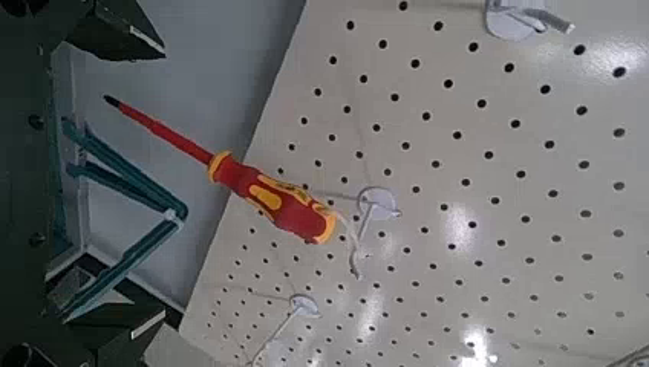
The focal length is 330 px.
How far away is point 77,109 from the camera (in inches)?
10.42

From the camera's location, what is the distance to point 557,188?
0.835 ft

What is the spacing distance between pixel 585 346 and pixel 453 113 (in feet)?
0.830

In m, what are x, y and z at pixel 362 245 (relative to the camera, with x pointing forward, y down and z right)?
(0.334, 0.058, 0.036)

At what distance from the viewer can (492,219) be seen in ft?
0.920

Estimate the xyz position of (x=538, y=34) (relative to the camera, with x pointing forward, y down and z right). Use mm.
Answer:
(219, -102, 141)

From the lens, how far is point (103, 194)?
0.478 meters

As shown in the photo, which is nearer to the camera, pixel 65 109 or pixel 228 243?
pixel 65 109

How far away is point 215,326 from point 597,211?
46.5cm

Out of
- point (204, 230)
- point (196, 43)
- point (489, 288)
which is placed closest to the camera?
point (489, 288)

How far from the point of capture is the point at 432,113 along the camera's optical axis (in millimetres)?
260

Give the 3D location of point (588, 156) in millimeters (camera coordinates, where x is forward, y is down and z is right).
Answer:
(239, -22, 190)

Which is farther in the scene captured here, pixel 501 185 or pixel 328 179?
pixel 328 179

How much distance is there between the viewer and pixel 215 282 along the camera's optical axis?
43.2 cm

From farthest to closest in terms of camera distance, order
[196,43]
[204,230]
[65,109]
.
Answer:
1. [204,230]
2. [196,43]
3. [65,109]

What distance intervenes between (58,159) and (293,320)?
301mm

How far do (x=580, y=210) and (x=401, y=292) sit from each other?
17.5 centimetres

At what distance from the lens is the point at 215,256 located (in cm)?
41.1

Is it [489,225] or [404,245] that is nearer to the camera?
[489,225]

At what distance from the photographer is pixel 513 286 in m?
0.301

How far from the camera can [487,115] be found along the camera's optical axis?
0.816ft

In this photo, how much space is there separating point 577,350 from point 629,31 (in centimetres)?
27.6

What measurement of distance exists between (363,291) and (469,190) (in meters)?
0.159
